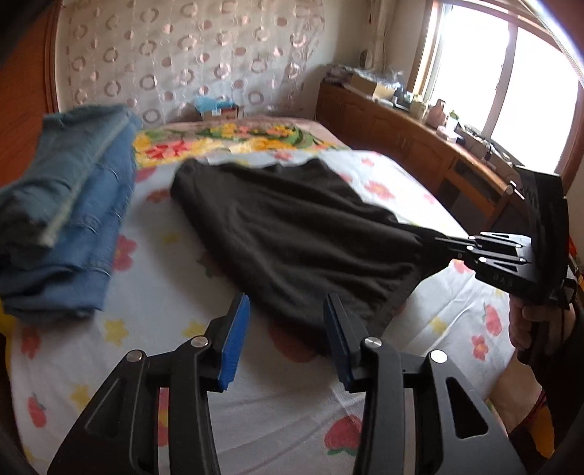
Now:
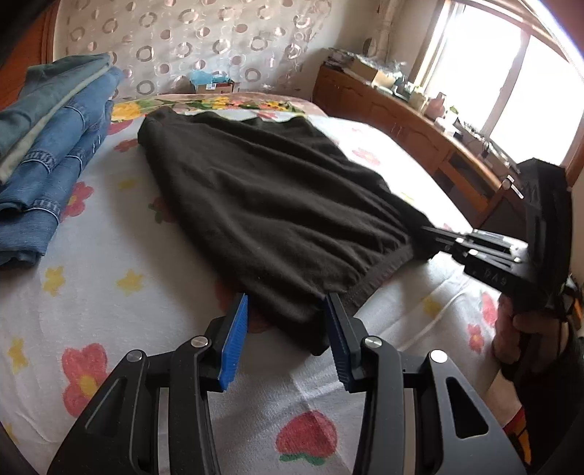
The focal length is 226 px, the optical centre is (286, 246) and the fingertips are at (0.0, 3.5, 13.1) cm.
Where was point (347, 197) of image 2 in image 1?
[365, 235]
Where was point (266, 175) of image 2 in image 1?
[293, 224]
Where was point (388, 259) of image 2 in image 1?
[406, 283]
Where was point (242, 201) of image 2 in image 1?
[280, 256]
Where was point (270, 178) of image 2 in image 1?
[297, 225]
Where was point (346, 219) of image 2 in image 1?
[367, 255]
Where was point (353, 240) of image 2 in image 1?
[375, 275]
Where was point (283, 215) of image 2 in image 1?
[314, 266]
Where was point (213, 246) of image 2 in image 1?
[264, 298]
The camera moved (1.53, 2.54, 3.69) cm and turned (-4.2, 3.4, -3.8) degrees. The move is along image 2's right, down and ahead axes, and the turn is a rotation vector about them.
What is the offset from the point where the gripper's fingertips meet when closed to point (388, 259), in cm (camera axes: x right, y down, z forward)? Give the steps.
Same point in image 1: (406, 283)
Lens distortion: too large to triangulate
Estimated depth ≈ 16.1 cm
Right of the camera ≈ 7.9 cm
Down from the camera ≈ 1.0 cm
From the fingertips = (right, down, depth) - fingertips = (7.9, 1.0, 16.1) - (0.0, 3.5, 13.1) = (7.9, -2.5, 3.0) cm
Between the fingers? no
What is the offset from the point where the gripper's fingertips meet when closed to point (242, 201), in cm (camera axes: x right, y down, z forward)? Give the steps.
Same point in image 1: (280, 256)
Lens distortion: small
With the camera's turn undone = (280, 256) rotated by (4.2, -3.4, 3.8) degrees = (266, 239)
Parallax in y = 239 - 201 = 38 px
Pixels from centre = 239 - 246 = -7 px
Depth = (focal length * move down - pixels from centre * move ahead) / parallax = (226 * 2.54 - (-7) * 3.69) / 38 = (574.04 - (-25.83)) / 38 = 599.87 / 38 = 15.8 cm
Right of the camera = (x - centre x) * depth / focal length = (242 - 286) * 15.8 / 226 = -3.1 cm
Down from the camera = (y - centre y) * depth / focal length = (201 - 246) * 15.8 / 226 = -3.1 cm
From the fingertips = (right, down, depth) - fingertips = (-3.1, -3.1, 15.8) - (0.0, 3.5, 13.1) = (-3.1, -6.6, 2.7) cm
Between the fingers? no
